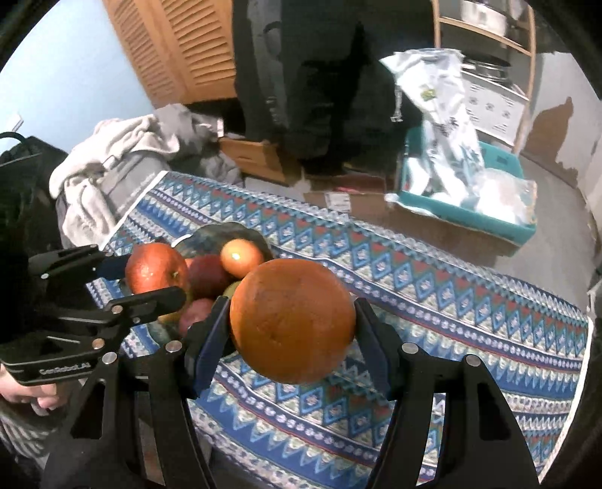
Please verify whether the lens is less than 68 cm from point column 187, row 321. Answer: yes
distance camera the patterned tablecloth at column 452, row 309
I need it in centimetres. Answer: 26.7 cm.
Depth reading at point column 456, row 214 in centimetres? Answer: Approximately 38.2 cm.
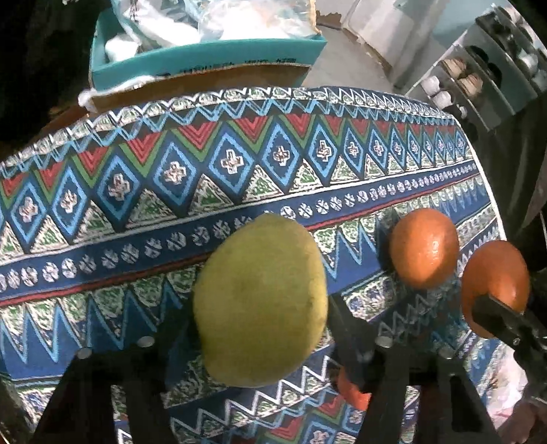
Please verify whether the lens is less than 10 cm from the teal box at column 207, row 57. Answer: no
distance camera point column 340, row 189
I need it in centimetres. Answer: 17.3 cm.
Depth reading at the yellow-green mango at column 261, row 300 in centimetres? Answer: Approximately 7.7 cm.
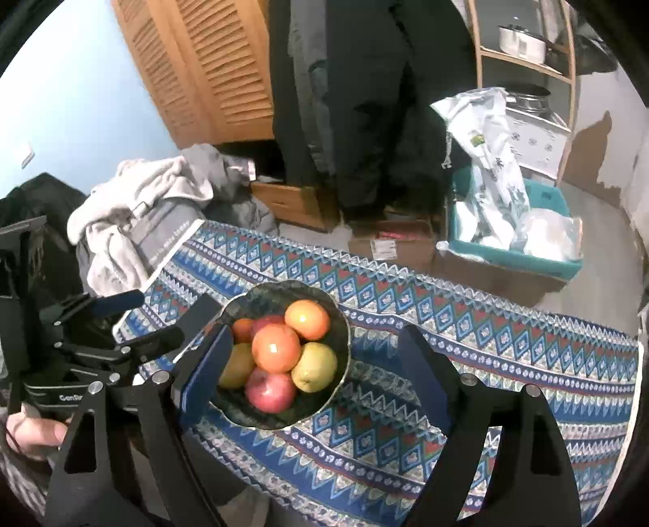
Please verify whether the lens is less than 70 cm from the dark scalloped bowl at column 346, row 341. Answer: yes
distance camera the yellow apple at column 314, row 367
I need it in centimetres. Answer: 29.3 cm.
Depth reading at point column 272, row 194 in centimetres? Answer: Approximately 99.7 cm.
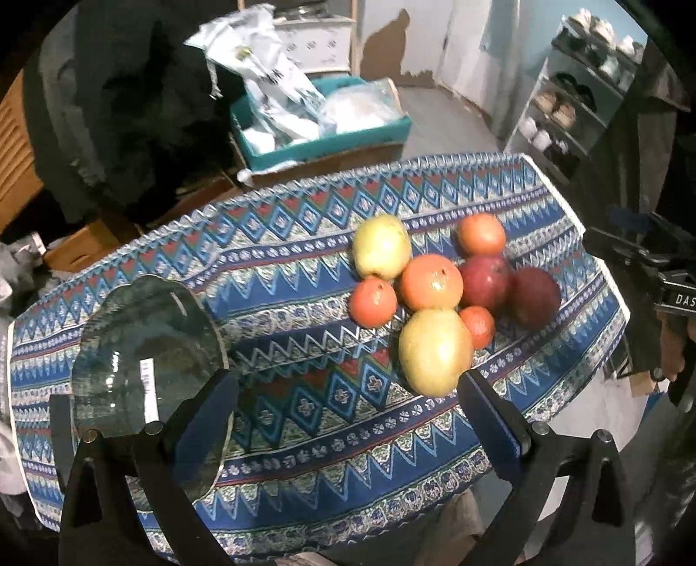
Please verify whether the lens is less than 50 cm from point column 231, row 176. Answer: no
distance camera point column 306, row 185
I need it in centimetres. Answer: 32.7 cm.
Depth reading at the patterned cloth at column 305, row 427 in centimetres? Answer: Approximately 20.9 cm.
